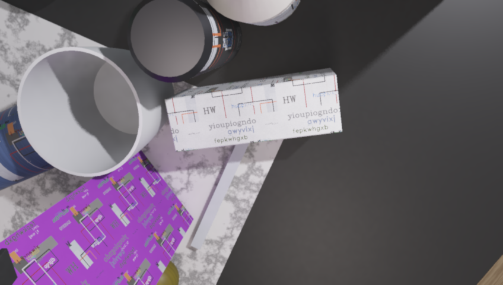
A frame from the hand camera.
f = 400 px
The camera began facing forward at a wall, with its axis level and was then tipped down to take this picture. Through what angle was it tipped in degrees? ~74 degrees
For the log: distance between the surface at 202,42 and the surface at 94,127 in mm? ~185 millimeters
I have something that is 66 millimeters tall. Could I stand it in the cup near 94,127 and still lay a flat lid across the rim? Yes
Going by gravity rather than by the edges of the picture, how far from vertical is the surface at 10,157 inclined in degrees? ~76 degrees
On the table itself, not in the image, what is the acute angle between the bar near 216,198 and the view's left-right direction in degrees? ~66 degrees
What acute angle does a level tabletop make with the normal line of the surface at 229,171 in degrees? ~90 degrees
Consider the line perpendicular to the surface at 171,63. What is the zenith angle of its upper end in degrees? ~0 degrees
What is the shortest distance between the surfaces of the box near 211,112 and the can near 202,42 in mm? ~16 millimeters
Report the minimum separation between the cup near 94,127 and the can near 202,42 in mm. ~21 millimeters
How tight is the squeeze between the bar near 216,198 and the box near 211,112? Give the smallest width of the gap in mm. ~5 millimeters
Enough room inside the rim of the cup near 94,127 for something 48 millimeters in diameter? Yes
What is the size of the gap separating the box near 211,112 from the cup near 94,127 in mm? ~6 millimeters
